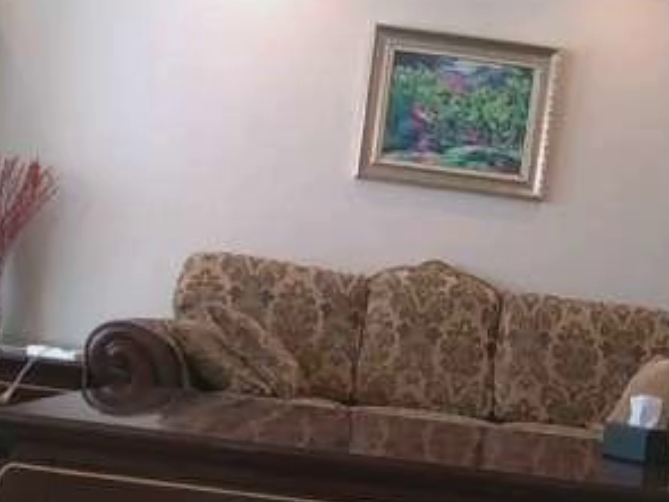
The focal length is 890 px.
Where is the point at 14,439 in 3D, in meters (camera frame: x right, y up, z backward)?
(-0.574, -0.341, -1.606)

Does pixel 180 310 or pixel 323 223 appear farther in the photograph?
pixel 323 223

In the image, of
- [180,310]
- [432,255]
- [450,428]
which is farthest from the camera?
[432,255]

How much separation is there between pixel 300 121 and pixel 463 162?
28.01 inches

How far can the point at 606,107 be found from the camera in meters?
3.794

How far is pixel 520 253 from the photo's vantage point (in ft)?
12.357

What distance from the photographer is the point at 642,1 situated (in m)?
3.829

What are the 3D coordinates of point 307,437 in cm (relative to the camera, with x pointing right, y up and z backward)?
(-5.5, -38.2, -179.9)

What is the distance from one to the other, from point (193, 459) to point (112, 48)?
263.7 cm

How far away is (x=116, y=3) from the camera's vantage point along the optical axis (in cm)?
393.9

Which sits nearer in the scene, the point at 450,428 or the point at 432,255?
the point at 450,428

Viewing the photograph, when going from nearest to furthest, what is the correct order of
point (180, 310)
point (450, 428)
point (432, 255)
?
point (450, 428) < point (180, 310) < point (432, 255)

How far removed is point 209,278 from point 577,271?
1.534m

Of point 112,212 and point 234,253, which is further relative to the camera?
point 112,212

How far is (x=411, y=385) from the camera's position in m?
3.396

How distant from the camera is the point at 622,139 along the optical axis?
3.778 meters

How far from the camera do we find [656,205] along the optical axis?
3743 mm

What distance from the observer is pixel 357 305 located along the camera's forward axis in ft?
11.530

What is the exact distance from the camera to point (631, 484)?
1638 millimetres

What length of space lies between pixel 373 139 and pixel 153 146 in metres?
0.930

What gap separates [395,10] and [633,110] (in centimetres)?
109.4

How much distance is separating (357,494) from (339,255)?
7.152ft

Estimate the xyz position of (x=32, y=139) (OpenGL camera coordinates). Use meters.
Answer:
(-1.268, 0.459, -3.914)
